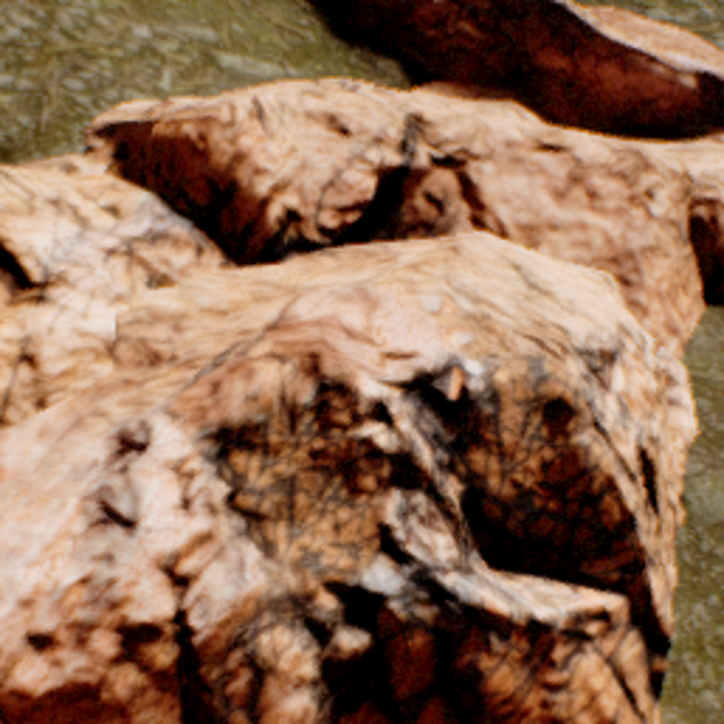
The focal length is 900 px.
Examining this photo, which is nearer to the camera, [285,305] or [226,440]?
[226,440]

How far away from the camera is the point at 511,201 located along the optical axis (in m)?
24.4

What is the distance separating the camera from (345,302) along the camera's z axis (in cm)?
1710

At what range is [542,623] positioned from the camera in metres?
15.0

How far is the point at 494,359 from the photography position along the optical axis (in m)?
16.1

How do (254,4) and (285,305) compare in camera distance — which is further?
(254,4)

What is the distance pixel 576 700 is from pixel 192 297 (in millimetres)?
11747

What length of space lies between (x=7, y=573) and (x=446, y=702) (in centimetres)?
717

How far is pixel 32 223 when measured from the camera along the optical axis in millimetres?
20331

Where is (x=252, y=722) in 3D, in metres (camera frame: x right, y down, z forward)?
(-1.67, 5.51, 13.20)

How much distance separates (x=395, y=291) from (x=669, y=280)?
10.5m

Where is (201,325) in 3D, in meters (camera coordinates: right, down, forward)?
(-3.49, -0.70, 19.59)

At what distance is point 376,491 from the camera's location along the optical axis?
1442 cm

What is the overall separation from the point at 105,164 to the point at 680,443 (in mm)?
16338

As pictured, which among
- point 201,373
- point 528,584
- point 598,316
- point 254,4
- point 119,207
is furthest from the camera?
point 254,4

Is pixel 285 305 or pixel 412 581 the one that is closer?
pixel 412 581

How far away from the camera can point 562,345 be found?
1674 cm

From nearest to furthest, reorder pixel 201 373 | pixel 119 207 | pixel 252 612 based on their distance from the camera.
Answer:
pixel 252 612 → pixel 201 373 → pixel 119 207

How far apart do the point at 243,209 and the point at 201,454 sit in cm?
892

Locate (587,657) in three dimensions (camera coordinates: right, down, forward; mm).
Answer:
(3984, 5294, 15661)

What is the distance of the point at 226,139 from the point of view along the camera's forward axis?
22569mm

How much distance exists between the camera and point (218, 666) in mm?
13138

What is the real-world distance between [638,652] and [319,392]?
26.9 feet
